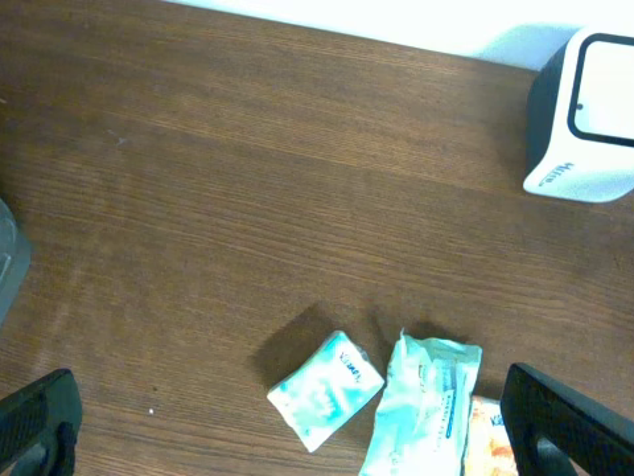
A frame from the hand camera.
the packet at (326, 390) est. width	5.2 cm
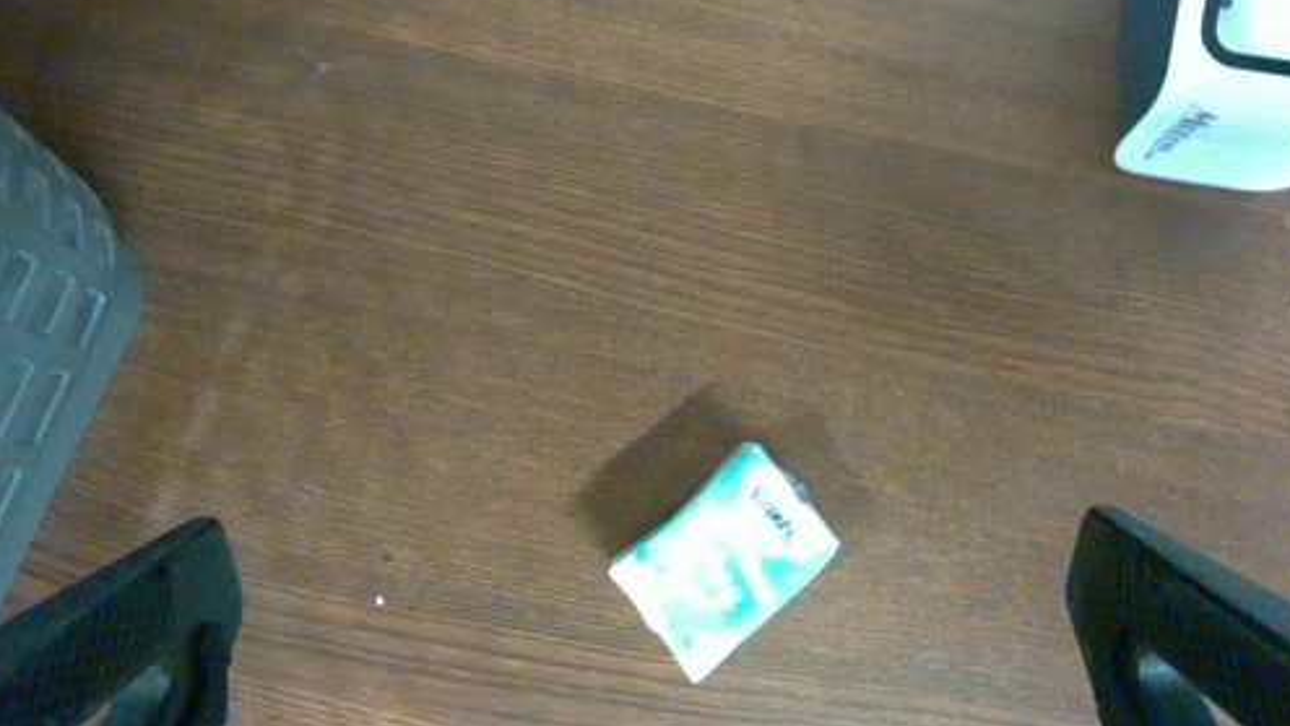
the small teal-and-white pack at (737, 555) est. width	5.1 cm
